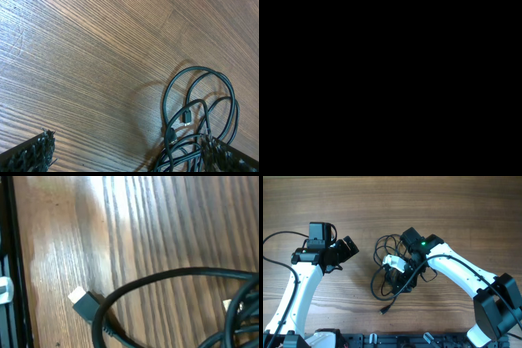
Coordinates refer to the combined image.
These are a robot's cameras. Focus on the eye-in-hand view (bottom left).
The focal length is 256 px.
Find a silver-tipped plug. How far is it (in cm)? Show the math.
Position in the image: (80, 300)
Edges: (77, 312), (93, 295)
Size in pixels = √((93 - 77)² + (312 - 295)²) = 23 px
Physical size ≈ 2.0 cm
Distance from the camera = focal length × physical size / size in pixels = 256 × 2.0 / 23 = 22.3 cm
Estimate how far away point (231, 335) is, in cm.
14.9
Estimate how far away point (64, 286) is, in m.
0.24
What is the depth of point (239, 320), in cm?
15.5
